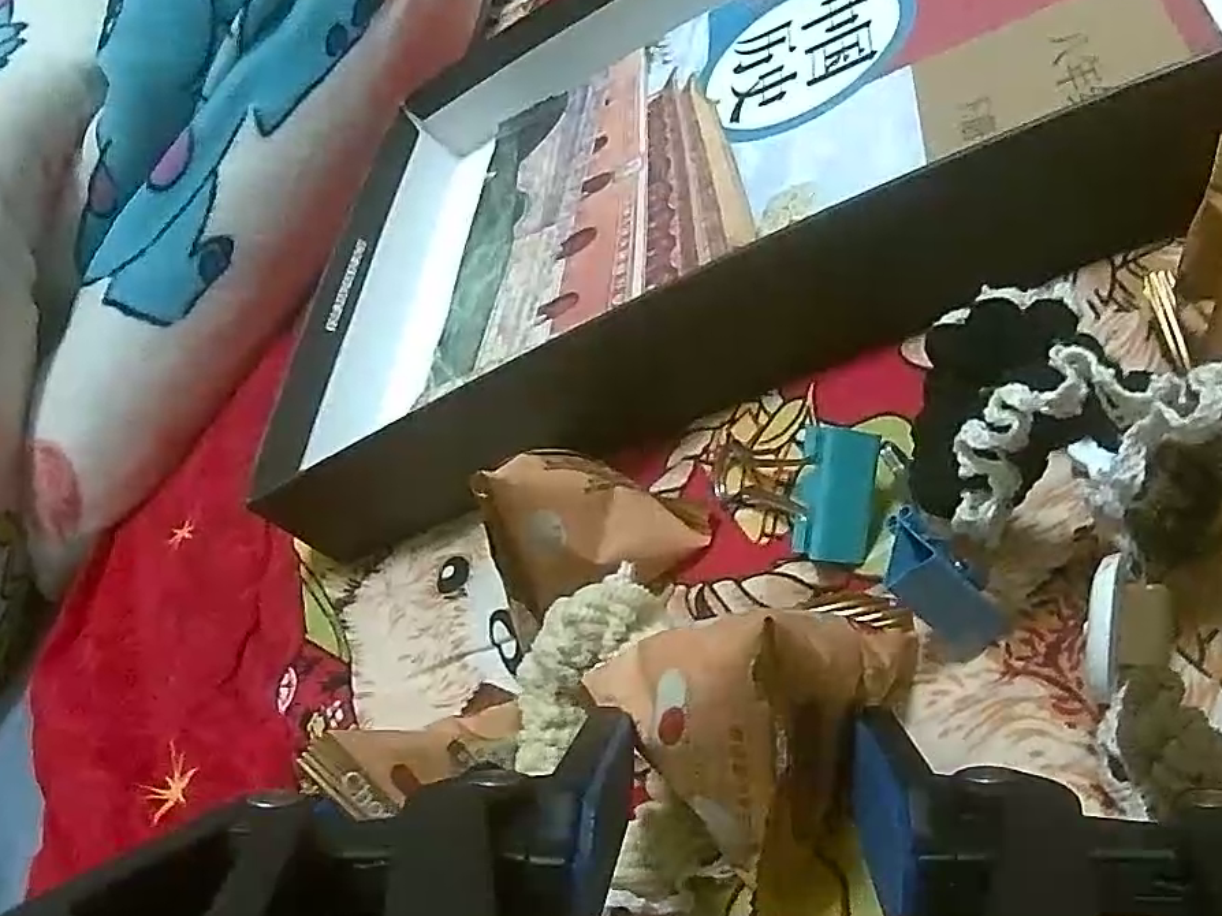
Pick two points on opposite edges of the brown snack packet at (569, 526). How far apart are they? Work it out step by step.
True size ≈ 3.9 cm
Edge pixels: (492, 556), (654, 494)
Size in the image = √((654 − 492)² + (556 − 494)²) = 173 px
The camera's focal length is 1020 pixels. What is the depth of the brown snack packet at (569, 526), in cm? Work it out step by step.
Distance = focal length × true size / size in the image = 1020 × 3.9 / 173 = 23.0 cm
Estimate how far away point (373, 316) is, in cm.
36.5
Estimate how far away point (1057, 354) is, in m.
0.142
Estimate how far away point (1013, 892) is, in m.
0.074
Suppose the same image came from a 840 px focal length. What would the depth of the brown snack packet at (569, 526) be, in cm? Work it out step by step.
Distance = focal length × true size / size in the image = 840 × 3.9 / 173 = 18.9 cm
